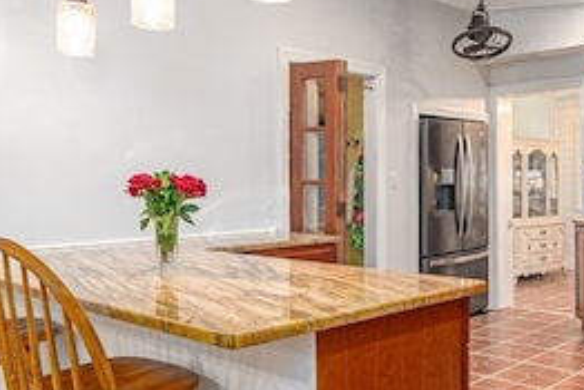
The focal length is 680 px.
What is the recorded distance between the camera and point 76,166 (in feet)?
11.8

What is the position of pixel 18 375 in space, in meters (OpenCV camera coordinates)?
(-0.64, 0.44, 1.89)

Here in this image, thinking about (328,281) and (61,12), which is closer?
(328,281)

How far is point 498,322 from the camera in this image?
5.27 metres

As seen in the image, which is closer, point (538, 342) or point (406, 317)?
point (406, 317)

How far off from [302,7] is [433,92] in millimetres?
1368

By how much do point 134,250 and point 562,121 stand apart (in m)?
6.54

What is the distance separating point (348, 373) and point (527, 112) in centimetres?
696

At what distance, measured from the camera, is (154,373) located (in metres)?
2.00

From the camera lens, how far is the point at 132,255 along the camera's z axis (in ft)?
10.7

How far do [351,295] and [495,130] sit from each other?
13.7 feet

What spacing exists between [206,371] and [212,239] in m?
1.92

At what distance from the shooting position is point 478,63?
560 centimetres

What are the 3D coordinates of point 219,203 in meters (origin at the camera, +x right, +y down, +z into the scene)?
(-0.38, 0.05, 4.09)

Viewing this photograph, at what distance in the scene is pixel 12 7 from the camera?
11.2 feet

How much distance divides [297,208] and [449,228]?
1.48 metres

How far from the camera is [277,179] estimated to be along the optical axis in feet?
14.0

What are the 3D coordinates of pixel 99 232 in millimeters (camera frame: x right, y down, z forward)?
(-899, 184, 3673)

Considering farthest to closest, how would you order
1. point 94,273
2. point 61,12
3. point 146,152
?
point 146,152, point 61,12, point 94,273

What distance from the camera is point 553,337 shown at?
4.70m

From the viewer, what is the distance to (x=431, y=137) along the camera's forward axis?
5097mm

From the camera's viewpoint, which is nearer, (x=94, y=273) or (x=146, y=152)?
(x=94, y=273)

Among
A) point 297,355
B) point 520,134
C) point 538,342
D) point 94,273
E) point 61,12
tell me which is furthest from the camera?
point 520,134
